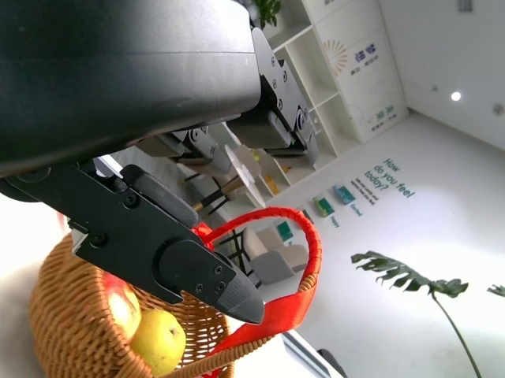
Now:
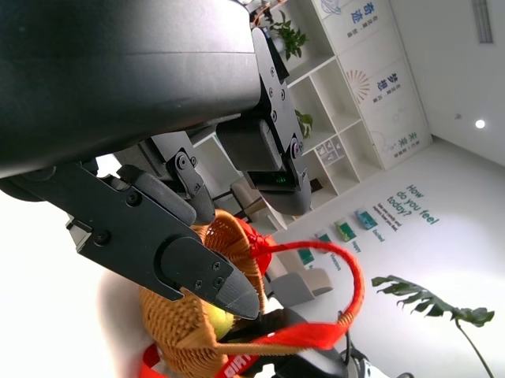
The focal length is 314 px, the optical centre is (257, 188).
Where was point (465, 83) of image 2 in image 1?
[442, 54]
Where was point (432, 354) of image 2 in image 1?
[407, 323]
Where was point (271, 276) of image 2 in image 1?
[251, 254]
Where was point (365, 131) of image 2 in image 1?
[343, 104]
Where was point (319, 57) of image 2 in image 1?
[295, 26]
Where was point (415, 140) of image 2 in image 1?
[392, 113]
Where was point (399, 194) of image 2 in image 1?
[376, 168]
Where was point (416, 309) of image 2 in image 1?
[394, 284]
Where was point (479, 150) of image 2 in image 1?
[454, 123]
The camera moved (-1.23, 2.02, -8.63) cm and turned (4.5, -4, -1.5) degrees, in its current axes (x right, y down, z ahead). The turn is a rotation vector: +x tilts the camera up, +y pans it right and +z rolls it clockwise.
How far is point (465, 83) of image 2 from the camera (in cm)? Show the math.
Match in image 1: (442, 54)
Lens distortion: small
With the camera's turn undone = (442, 54) rotated by (-4.5, 4, 1.5) degrees = (470, 82)
Shift in x = 470 - 465 = 5 px, too small to triangulate
Depth ≈ 297.8 cm
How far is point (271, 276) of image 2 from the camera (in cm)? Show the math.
Match in image 1: (251, 254)
Lens distortion: small
With the camera's turn undone = (251, 254) rotated by (-4.5, 4, 1.5) degrees = (271, 280)
Shift in y = 280 - 276 = 4 px, too small to triangulate
Depth ≈ 295.2 cm
